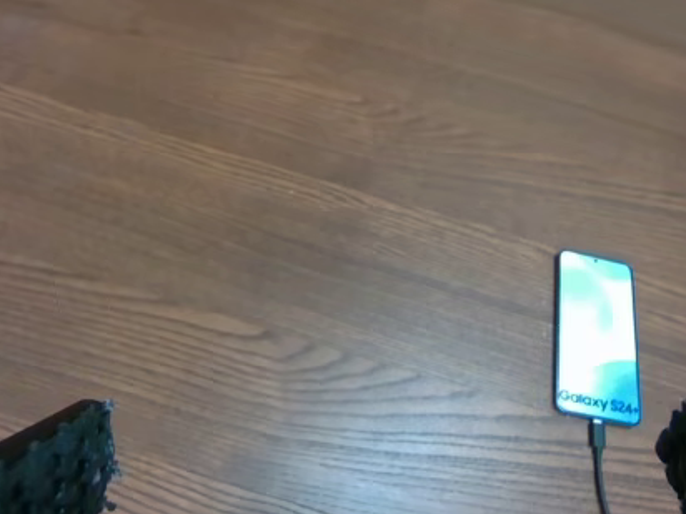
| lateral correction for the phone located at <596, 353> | right |
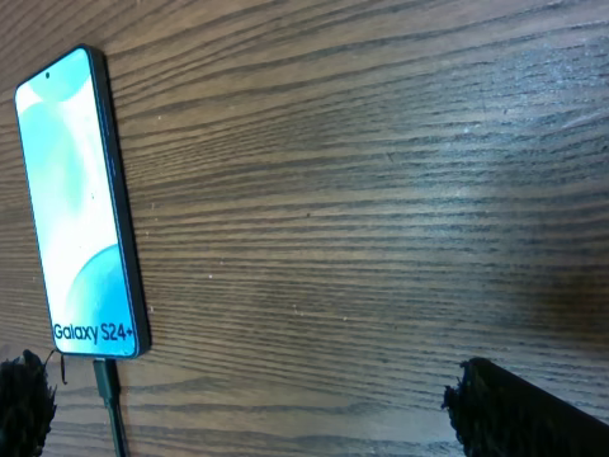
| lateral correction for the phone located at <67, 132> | left |
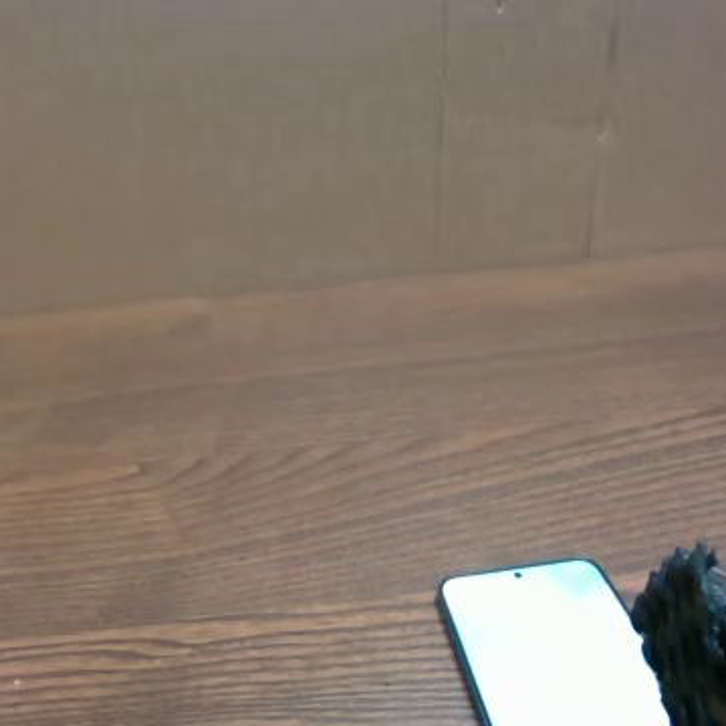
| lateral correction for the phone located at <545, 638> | right |
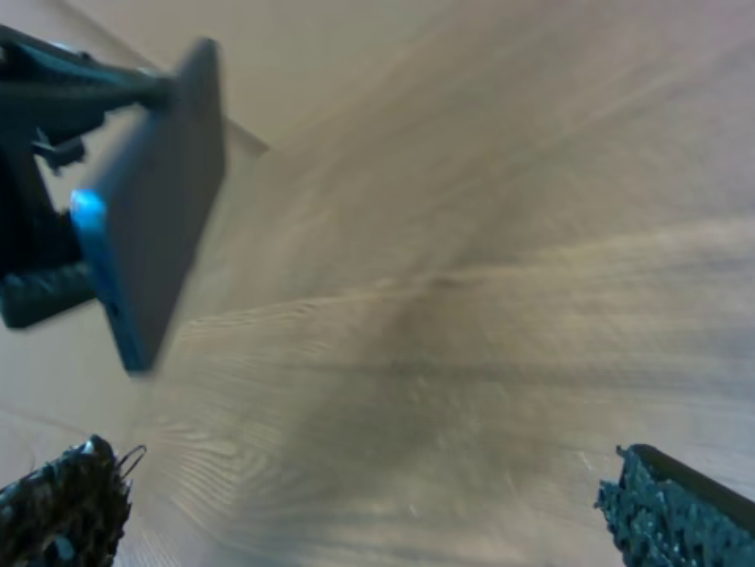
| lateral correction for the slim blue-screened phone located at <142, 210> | left |
